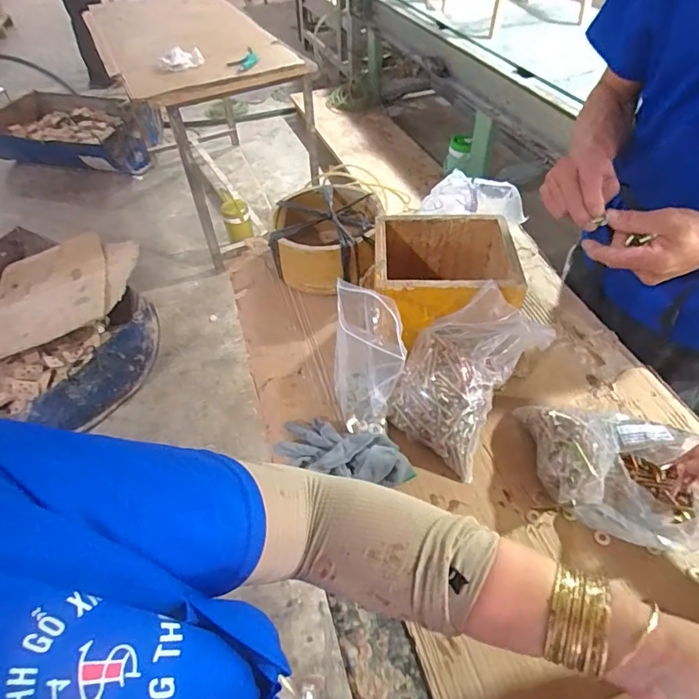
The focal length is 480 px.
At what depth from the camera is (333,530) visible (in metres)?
0.308

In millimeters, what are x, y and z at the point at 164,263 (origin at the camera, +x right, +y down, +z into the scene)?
(-938, -435, 2420)

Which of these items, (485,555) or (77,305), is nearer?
(485,555)

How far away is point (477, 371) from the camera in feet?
2.139

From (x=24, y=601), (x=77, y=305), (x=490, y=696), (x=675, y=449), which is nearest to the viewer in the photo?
(x=24, y=601)

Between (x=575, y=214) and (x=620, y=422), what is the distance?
29.7 centimetres

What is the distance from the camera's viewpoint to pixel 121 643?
0.627ft

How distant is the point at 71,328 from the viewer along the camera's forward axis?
5.791 ft

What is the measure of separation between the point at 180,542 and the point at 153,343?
5.653ft

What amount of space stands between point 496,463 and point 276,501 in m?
0.450

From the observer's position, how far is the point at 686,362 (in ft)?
2.599

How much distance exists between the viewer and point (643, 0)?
68.1 cm

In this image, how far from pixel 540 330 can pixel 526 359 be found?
10.2 centimetres

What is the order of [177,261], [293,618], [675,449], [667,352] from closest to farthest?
[675,449]
[667,352]
[293,618]
[177,261]

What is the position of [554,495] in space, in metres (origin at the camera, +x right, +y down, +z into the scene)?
(0.266, 0.189, 0.618)

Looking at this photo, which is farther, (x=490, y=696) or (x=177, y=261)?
(x=177, y=261)

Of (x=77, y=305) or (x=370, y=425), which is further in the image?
(x=77, y=305)

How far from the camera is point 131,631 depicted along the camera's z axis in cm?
19.5

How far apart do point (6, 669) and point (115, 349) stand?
1746 millimetres

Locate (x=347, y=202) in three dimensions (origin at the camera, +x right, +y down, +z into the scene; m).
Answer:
(-0.004, -0.301, 0.974)

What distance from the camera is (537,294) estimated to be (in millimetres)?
908

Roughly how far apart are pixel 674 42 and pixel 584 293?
43.0 cm

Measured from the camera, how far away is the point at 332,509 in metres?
0.316
